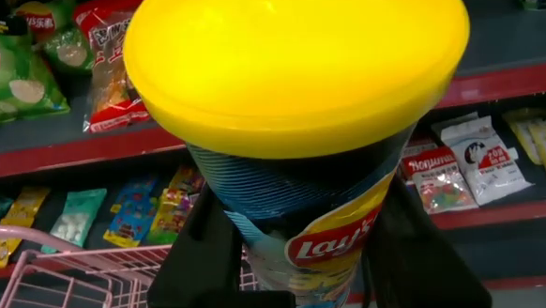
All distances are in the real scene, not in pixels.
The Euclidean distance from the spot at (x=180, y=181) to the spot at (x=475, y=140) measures 82.8 cm.
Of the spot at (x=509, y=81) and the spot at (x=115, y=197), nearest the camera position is the spot at (x=509, y=81).
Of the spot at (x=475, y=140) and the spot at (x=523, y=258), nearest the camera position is the spot at (x=475, y=140).
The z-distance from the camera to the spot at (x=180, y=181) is 93.0 cm.
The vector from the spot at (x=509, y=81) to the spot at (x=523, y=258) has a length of 89.1 cm.
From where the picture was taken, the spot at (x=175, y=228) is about 81.7 cm away.
